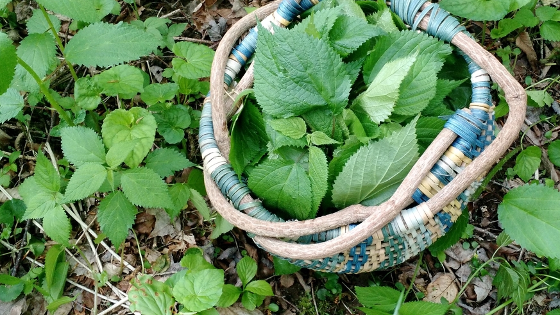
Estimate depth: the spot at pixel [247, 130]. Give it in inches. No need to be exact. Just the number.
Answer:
25
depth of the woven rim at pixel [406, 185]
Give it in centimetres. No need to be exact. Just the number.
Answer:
53
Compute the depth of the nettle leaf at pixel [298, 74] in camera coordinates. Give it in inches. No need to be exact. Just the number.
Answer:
23
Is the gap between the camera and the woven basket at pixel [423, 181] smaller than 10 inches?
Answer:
no
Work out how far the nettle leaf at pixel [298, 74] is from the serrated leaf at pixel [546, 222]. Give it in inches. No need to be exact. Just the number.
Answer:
12
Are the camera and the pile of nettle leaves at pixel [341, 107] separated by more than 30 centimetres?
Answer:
yes
